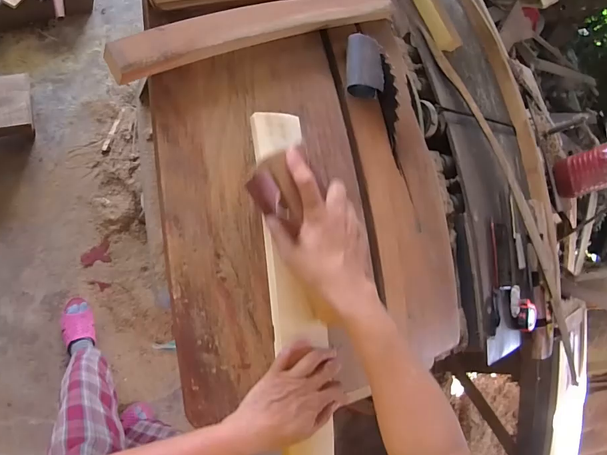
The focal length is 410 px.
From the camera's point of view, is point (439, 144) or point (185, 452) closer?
point (185, 452)

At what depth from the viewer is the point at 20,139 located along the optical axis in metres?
1.043

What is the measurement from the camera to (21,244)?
103.5cm

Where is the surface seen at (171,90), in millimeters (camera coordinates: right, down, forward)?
(-155, -169, 460)

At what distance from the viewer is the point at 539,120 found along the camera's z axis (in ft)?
4.734

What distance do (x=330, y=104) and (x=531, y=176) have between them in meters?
0.792

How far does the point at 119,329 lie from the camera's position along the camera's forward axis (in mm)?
1150

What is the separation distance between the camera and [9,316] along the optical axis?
96.1 centimetres

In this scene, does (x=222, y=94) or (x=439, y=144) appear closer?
(x=222, y=94)

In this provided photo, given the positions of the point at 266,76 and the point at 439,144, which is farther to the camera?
the point at 439,144

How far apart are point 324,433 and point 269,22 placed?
553 mm

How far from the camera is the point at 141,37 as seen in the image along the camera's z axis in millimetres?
415

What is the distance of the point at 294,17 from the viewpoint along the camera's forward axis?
0.569 meters

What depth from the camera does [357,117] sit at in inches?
24.82

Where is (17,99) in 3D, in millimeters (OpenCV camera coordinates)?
(-825, -389, 947)

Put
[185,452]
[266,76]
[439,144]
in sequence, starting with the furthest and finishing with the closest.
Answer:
1. [439,144]
2. [266,76]
3. [185,452]

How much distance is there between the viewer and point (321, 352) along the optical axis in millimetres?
460

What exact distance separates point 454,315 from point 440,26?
2.315ft

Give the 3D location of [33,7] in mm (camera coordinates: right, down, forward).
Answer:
(-905, -798, 1051)

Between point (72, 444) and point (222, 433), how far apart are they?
1.019 feet

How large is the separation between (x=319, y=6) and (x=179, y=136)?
34.7cm

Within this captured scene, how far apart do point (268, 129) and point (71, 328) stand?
0.916m

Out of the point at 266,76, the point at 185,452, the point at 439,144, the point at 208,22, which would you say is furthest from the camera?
the point at 439,144
